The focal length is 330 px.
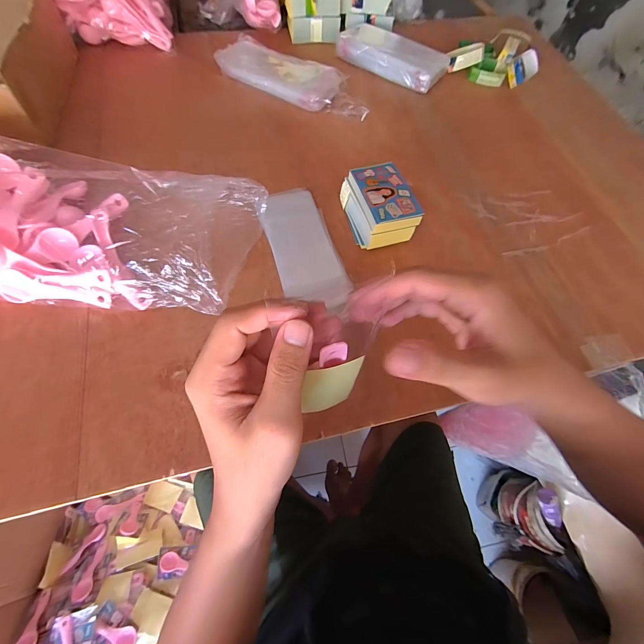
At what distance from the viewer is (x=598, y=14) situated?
109.8 cm

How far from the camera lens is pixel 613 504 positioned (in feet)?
0.94

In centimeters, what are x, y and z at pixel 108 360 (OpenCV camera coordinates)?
(-22.0, 3.9, 34.1)

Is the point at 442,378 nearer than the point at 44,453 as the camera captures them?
Yes

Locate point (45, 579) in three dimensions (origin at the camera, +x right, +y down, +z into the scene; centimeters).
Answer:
(-61.0, 56.8, 73.0)

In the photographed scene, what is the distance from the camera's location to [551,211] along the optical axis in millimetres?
473

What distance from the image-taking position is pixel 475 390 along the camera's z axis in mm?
179

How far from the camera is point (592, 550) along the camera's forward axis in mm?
826

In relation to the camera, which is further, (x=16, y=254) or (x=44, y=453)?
(x=16, y=254)

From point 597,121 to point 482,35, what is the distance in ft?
1.19

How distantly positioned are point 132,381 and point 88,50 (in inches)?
26.44

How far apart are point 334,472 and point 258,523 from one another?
0.87 meters

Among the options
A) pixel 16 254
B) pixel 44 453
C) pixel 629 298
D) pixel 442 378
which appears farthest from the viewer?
pixel 629 298

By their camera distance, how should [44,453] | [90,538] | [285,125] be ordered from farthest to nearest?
1. [90,538]
2. [285,125]
3. [44,453]

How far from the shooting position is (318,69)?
56.2 centimetres

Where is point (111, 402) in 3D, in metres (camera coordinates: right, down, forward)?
(-0.205, 0.078, 0.321)

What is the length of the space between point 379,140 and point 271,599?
0.67 meters

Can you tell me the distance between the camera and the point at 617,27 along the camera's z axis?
1029mm

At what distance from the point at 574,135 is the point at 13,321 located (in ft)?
2.84

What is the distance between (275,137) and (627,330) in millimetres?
553

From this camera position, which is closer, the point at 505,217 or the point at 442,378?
the point at 442,378

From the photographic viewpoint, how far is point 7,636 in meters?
0.63

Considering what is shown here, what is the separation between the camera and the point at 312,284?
1.298ft
